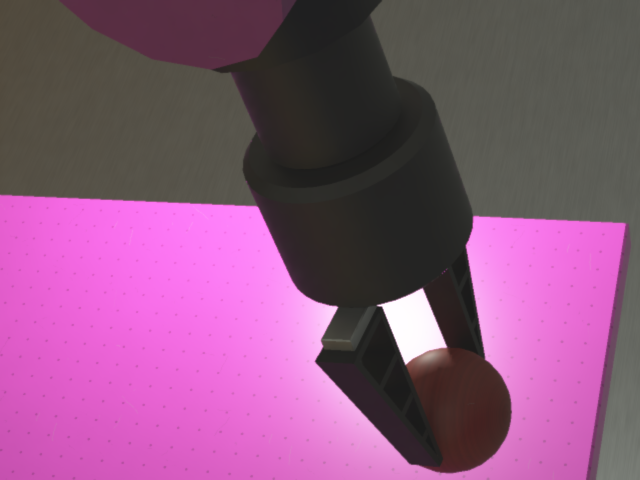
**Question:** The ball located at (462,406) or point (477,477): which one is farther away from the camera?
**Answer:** point (477,477)

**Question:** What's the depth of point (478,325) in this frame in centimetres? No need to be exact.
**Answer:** 71 cm

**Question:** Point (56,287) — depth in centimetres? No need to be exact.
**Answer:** 122 cm

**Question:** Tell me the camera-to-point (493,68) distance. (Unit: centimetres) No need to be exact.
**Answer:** 222 cm

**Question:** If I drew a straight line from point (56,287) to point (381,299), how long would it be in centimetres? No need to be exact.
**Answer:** 65 cm

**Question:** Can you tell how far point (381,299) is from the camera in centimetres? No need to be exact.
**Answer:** 60 cm

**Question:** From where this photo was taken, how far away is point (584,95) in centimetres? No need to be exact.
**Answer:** 215 cm

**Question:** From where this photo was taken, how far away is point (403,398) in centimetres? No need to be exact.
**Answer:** 64 cm

